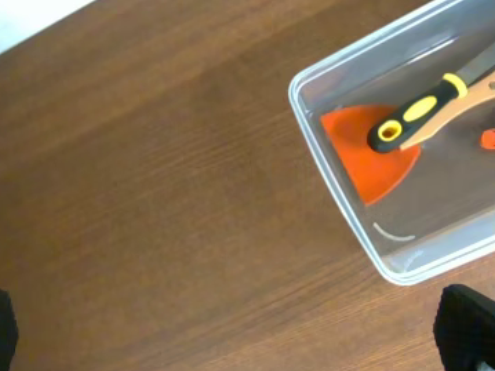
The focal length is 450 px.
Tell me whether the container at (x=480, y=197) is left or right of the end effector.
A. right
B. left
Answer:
A. right
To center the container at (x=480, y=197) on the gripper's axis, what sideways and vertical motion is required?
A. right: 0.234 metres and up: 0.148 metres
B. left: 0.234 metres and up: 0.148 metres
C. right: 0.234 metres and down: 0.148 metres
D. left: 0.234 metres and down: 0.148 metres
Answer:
C. right: 0.234 metres and down: 0.148 metres
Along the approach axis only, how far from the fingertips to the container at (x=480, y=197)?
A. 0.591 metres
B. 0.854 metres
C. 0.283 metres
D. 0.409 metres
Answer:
C. 0.283 metres
